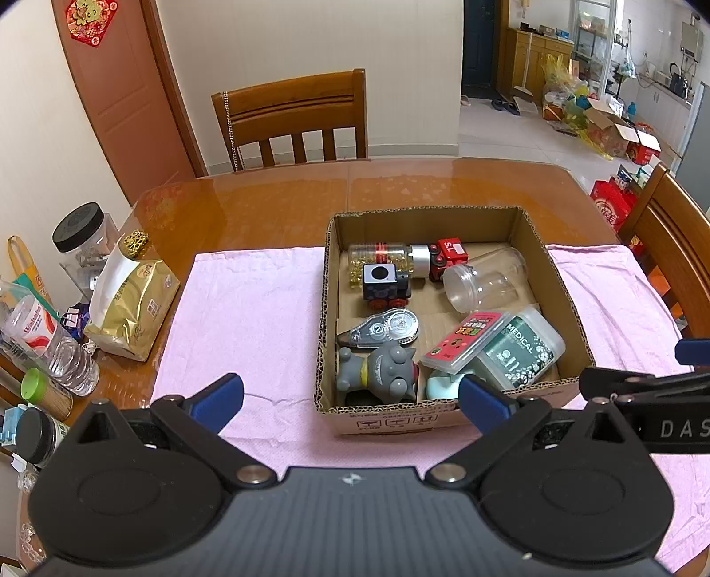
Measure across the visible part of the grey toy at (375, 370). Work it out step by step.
True size ~ 7.1 cm
Opposite edges: (338, 368), (418, 374)
Size in pixels = sqrt((418 - 338)**2 + (374 - 368)**2) = 80 px
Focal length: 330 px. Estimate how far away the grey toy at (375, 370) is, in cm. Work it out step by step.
Depth = focal length * true size / size in pixels = 330 * 7.1 / 80 = 29.3 cm
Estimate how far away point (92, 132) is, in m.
0.957
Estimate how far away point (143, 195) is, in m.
0.632
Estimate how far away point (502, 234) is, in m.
0.413
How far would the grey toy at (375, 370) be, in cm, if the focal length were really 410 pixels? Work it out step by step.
Depth = focal length * true size / size in pixels = 410 * 7.1 / 80 = 36.4 cm
